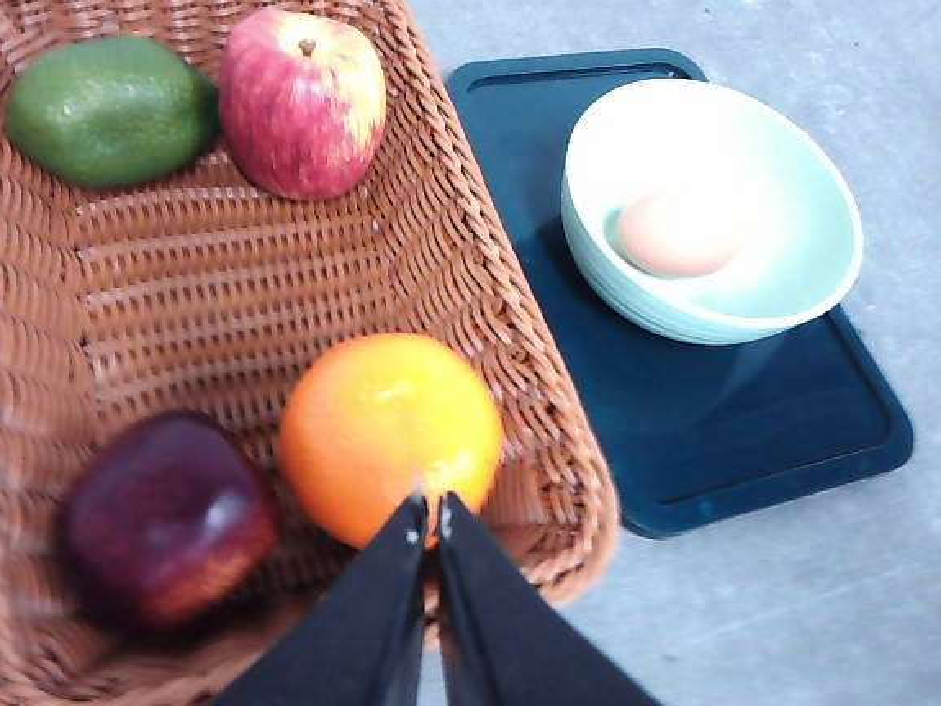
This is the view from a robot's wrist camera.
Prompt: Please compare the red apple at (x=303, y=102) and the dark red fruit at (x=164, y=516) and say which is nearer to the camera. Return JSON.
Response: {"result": "dark red fruit"}

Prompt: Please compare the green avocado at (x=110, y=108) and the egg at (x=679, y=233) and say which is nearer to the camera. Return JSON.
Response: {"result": "green avocado"}

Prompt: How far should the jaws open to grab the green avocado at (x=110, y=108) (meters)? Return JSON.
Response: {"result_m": 0.058}

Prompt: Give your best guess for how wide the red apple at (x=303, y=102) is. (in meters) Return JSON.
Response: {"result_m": 0.067}

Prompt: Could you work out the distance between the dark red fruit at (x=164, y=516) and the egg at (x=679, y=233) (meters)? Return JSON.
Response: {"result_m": 0.274}

